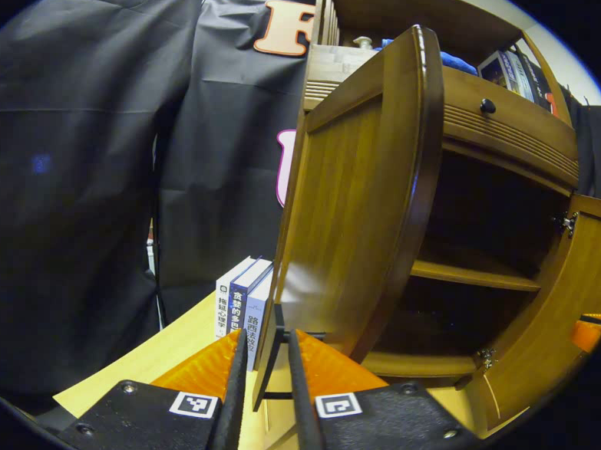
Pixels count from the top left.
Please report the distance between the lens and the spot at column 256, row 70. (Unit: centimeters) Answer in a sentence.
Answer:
The depth is 58.9 cm.
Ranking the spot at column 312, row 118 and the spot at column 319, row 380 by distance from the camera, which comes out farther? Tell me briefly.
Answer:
Farther: the spot at column 312, row 118
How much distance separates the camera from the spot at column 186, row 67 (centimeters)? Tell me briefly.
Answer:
49.0 cm.
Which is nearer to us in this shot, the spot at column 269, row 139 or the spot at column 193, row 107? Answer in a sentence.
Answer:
The spot at column 193, row 107 is nearer the lens.
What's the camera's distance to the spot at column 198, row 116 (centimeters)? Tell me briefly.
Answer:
Depth: 56.6 cm.
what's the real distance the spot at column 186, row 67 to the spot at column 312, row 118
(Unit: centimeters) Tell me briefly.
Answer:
Close to 50.5 cm.
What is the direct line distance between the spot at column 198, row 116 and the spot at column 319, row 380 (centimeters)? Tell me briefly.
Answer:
Approximately 69.3 cm.
